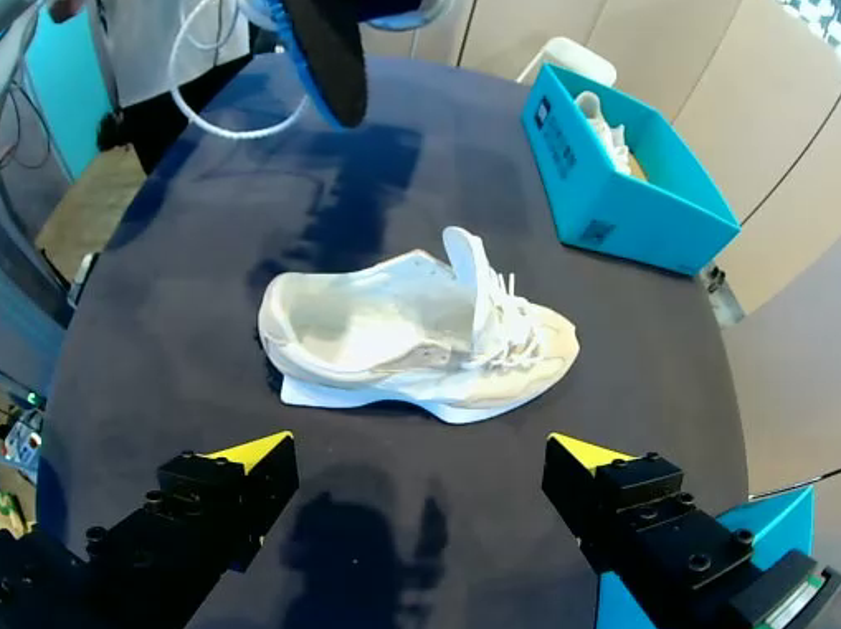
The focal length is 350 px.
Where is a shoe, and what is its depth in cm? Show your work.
Position in the image: (448, 312)
Edge pixels: (284, 375), (534, 304)
Size in the image = √((534 − 284)² + (375 − 304)²) = 260 px
True size ≈ 21.2 cm
Depth = focal length × true size ÷ size in the image = 350 × 21.2 ÷ 260 = 28.5 cm
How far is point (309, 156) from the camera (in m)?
0.46
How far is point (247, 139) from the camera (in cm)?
46.2
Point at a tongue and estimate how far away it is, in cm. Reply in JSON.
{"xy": [466, 253], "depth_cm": 20.2}
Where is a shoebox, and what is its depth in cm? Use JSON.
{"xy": [668, 220], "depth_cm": 38.1}
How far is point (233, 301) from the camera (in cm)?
33.1
